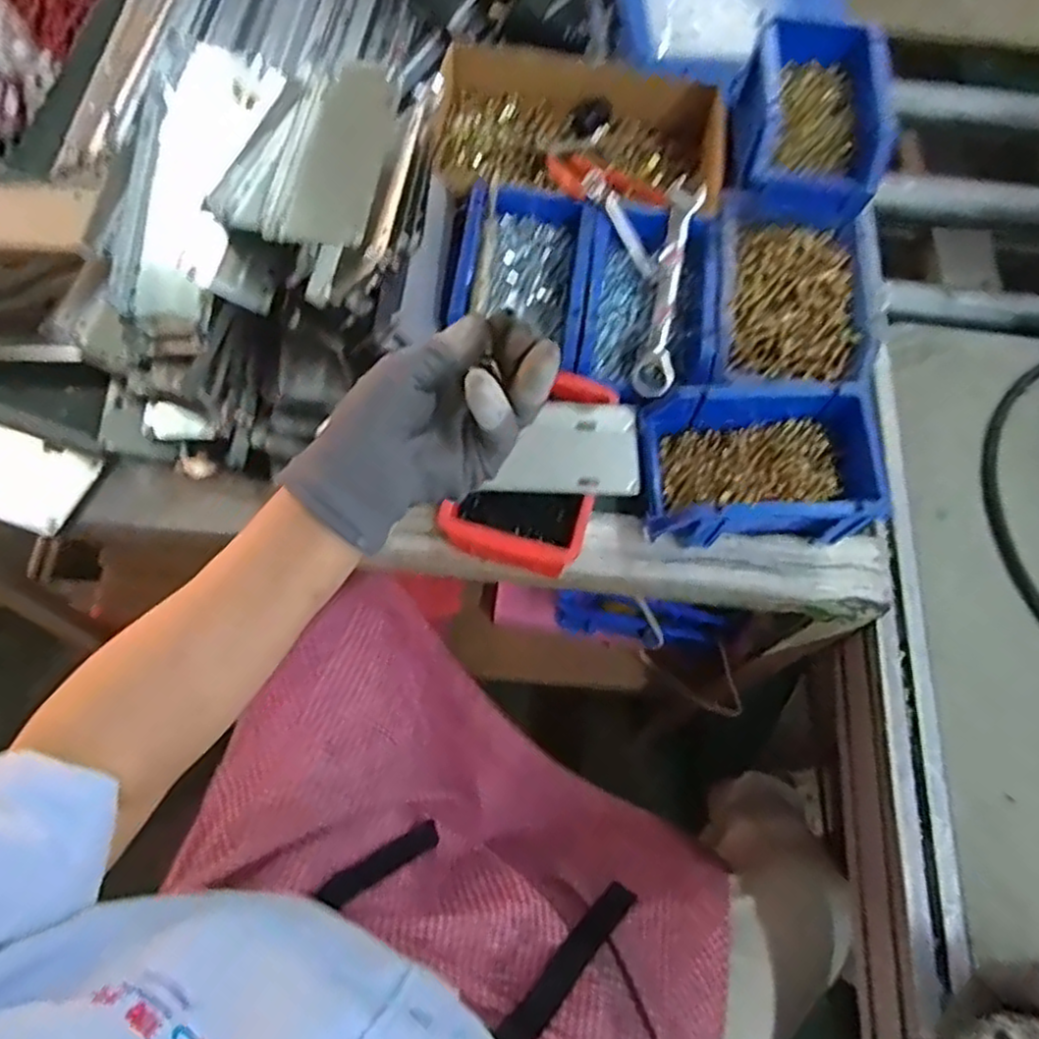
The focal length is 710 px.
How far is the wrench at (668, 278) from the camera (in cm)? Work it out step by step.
Opposite edges: (687, 189), (648, 399)
Real size parallel to the image plane ≈ 17.0 cm
Size in the image = √((687 − 648)² + (399 − 189)²) = 214 px
Depth = focal length × real size ÷ size in the image = 710 × 17.0 ÷ 214 = 56.4 cm
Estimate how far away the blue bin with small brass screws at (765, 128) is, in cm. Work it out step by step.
Opposite edges: (815, 20), (817, 226)
Real size parallel to the image plane ≈ 17.0 cm
Size in the image = √((817 − 815)² + (226 − 20)²) = 206 px
Depth = focal length × real size ÷ size in the image = 710 × 17.0 ÷ 206 = 58.6 cm
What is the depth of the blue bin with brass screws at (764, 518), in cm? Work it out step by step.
Opposite edges: (639, 467), (883, 461)
Real size parallel to the image plane ≈ 18.0 cm
Size in the image = √((883 − 639)² + (467 − 461)²) = 244 px
Depth = focal length × real size ÷ size in the image = 710 × 18.0 ÷ 244 = 52.4 cm
